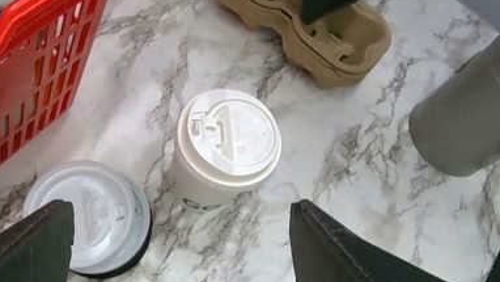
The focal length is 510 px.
(1) Starting at the takeout coffee and applying the offset to the loose lid twice, on which side of the loose lid do you land, left or right?
Solution: left
(2) To slide the loose lid until it touches the takeout coffee, which way, left or right, must the loose lid be pushed as seen in the image?
Solution: right
(3) If the photo is cropped starting at the lower edge, would the loose lid be removed before the takeout coffee?
Solution: yes
